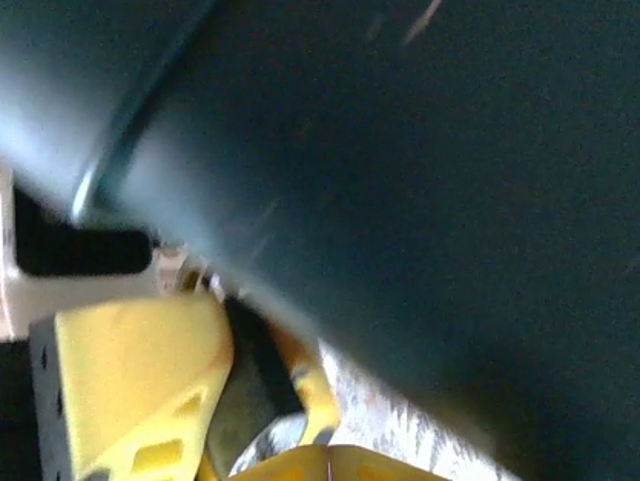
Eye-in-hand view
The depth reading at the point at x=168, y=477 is 4.8 inches.
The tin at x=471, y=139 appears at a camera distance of 2.0 inches.
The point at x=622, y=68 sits 2.0 inches from the camera.
